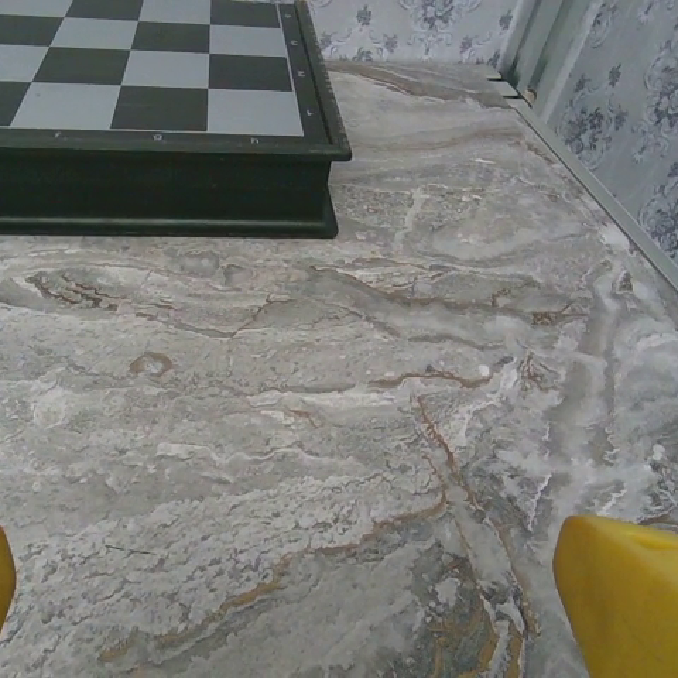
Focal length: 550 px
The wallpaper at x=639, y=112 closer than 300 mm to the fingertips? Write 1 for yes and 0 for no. 0
